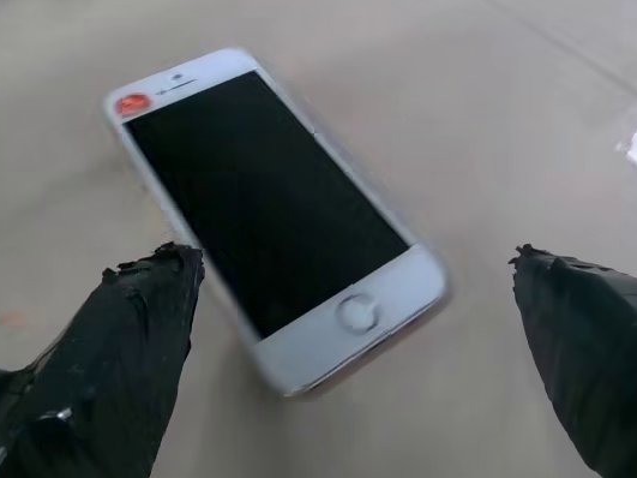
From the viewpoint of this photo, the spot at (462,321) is 0.127 m away.
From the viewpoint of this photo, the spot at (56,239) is 0.138 m away.
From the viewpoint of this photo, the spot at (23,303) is 0.128 m away.
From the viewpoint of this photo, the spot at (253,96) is 0.169 m away.
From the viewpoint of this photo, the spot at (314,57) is 0.185 m away.
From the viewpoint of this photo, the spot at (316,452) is 0.108 m away.
